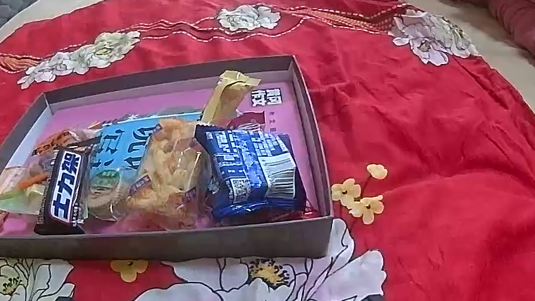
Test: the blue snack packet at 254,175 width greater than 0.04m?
Yes.
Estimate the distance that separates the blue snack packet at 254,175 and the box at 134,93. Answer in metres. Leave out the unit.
0.240
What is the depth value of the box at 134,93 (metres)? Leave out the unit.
0.401
